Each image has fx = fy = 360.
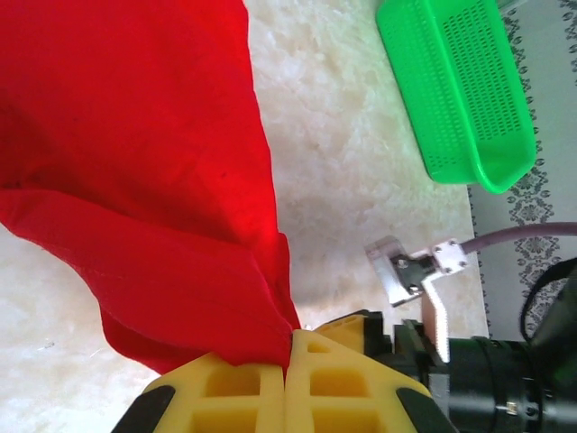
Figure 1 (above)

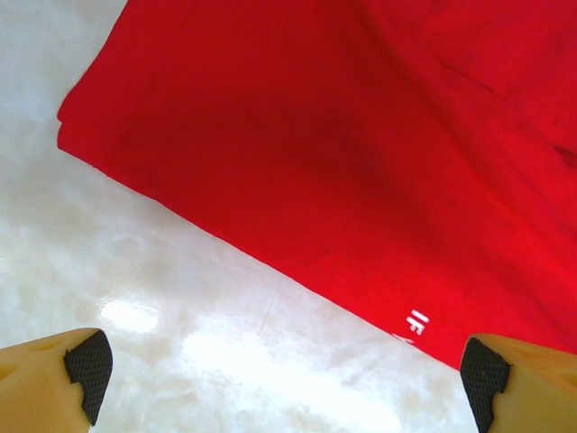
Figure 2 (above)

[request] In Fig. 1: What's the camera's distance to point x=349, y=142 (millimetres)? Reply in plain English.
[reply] Seen from the camera, point x=349, y=142 lies at a depth of 481mm.
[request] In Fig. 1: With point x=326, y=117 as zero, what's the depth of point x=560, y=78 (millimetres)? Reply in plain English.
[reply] Seen from the camera, point x=560, y=78 lies further off than point x=326, y=117 by about 153mm.
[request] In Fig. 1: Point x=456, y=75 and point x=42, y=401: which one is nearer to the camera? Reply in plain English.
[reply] The nearer to the camera, of point x=456, y=75 and point x=42, y=401, is point x=42, y=401.
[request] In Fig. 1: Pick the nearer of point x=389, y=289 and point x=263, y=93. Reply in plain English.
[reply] Looking at point x=389, y=289 and point x=263, y=93, the camera sits closer to point x=389, y=289.
